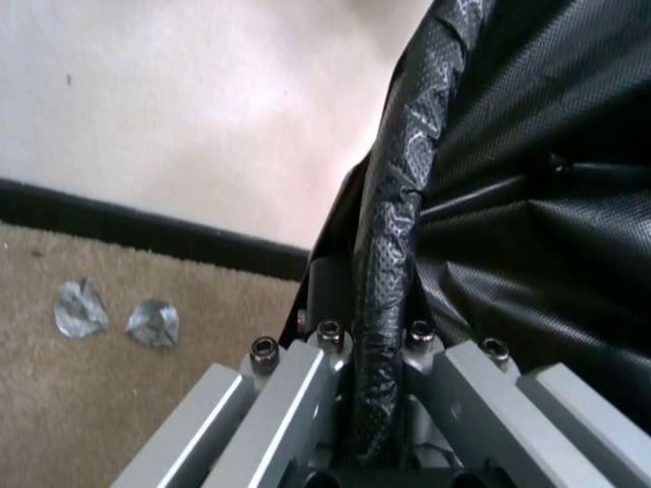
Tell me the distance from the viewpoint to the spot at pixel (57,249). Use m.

The spot at pixel (57,249) sits about 0.40 m away.

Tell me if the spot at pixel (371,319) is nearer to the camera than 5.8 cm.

No.

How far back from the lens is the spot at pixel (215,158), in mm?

The depth is 409 mm.

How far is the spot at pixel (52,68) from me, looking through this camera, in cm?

32 cm from the camera.

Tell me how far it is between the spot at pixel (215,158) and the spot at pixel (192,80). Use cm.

It comes to 8 cm.

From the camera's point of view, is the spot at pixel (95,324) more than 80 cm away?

No.

